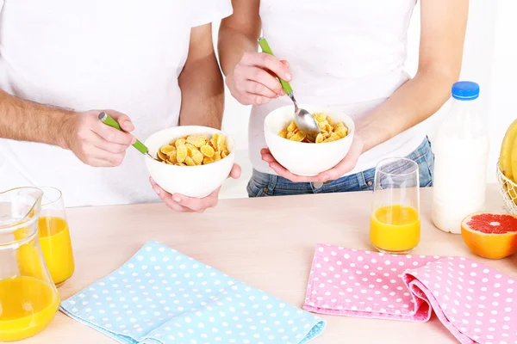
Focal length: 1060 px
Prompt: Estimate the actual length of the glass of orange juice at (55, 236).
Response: About 0.5 feet

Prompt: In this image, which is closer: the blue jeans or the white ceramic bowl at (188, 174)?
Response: The white ceramic bowl

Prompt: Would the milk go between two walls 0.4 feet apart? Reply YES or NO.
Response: YES

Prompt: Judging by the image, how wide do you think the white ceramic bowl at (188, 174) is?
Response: About 0.4 feet

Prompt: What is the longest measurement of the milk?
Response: About 0.7 feet

